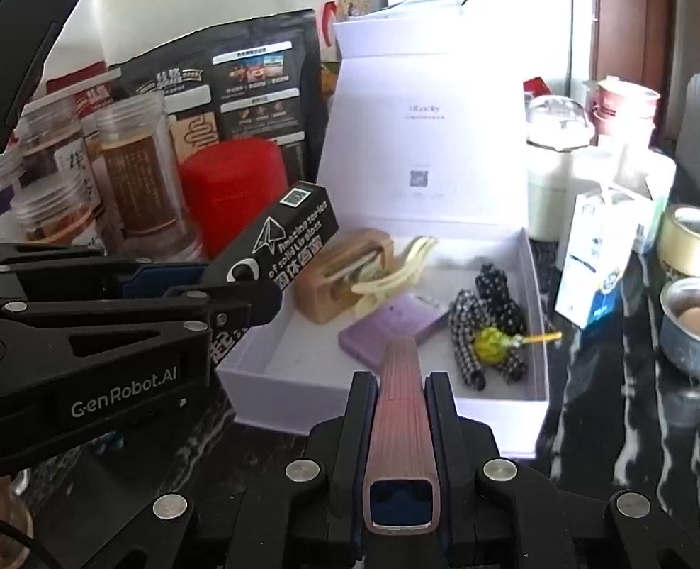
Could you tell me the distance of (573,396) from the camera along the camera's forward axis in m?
0.30

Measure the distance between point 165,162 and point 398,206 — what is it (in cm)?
23.2

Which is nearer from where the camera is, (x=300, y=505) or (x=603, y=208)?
(x=300, y=505)

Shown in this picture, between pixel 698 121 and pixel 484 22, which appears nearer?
pixel 484 22

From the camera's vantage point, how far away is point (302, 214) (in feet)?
0.62

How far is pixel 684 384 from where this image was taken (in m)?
0.28

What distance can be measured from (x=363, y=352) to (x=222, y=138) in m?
0.27

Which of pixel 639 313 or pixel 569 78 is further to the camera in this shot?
pixel 569 78

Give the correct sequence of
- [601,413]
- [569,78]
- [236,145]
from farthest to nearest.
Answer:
1. [569,78]
2. [236,145]
3. [601,413]

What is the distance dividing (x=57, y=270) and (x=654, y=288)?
1.635 feet

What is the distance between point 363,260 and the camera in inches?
16.41

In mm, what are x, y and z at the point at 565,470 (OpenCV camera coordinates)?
(142, 128, 249)

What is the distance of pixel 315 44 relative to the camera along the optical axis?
0.42 meters

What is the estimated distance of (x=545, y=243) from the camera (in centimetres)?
47.4

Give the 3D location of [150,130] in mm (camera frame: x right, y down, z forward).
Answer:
(-150, -111, 284)

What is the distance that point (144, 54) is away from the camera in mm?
388

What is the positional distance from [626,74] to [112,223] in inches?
157.73

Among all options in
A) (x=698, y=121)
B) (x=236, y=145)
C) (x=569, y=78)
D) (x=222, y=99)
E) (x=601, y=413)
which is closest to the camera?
(x=601, y=413)

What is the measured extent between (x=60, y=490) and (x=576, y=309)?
1.543 feet

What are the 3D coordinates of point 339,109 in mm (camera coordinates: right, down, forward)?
(-15, -203, 481)

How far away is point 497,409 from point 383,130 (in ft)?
1.09

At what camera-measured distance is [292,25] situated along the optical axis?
40.8cm

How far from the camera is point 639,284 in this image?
394 mm
